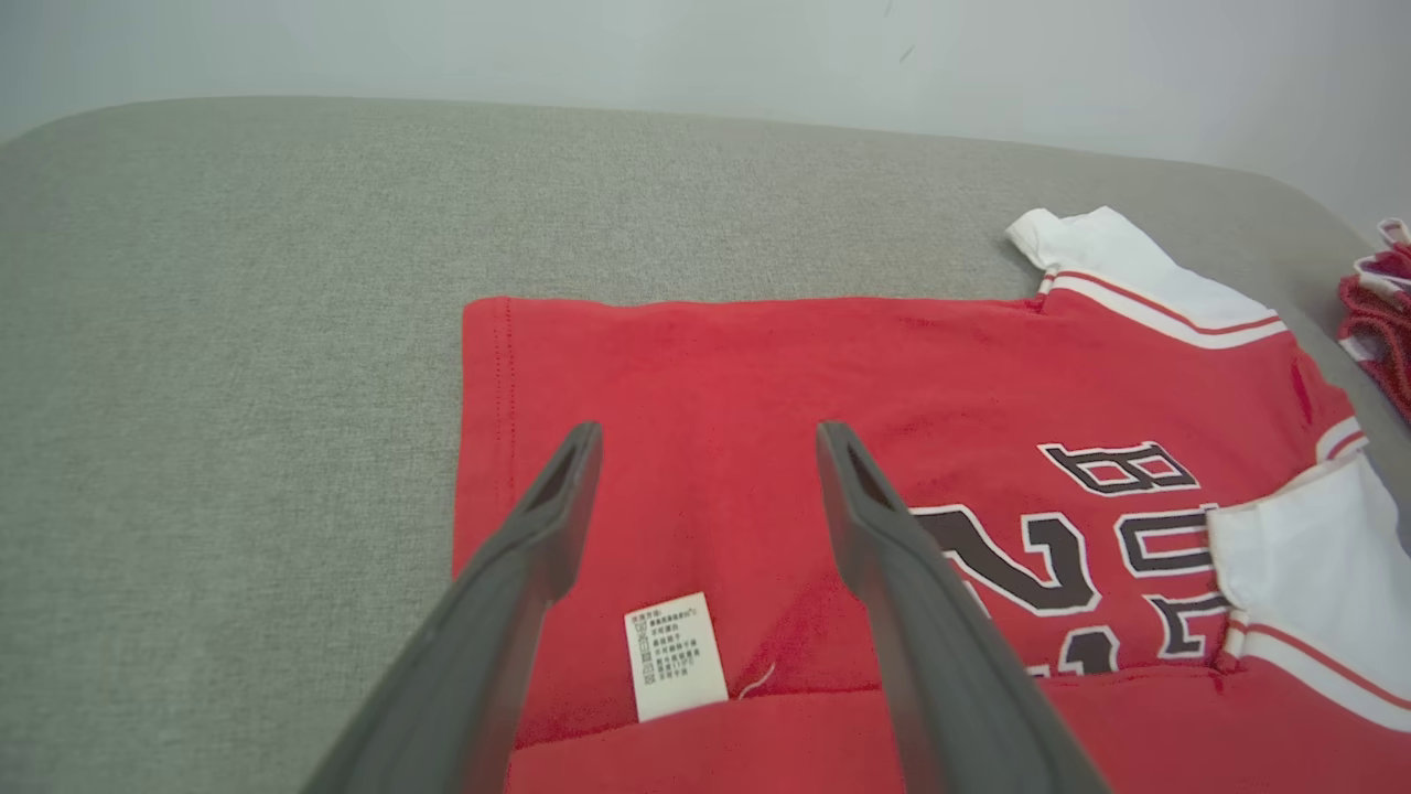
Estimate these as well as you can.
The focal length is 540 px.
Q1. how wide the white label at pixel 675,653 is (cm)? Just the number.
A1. 2.5

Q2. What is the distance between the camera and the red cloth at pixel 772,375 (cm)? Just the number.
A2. 21.8

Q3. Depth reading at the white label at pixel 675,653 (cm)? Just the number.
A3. 15.8

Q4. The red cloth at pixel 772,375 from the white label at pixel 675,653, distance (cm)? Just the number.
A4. 10.9

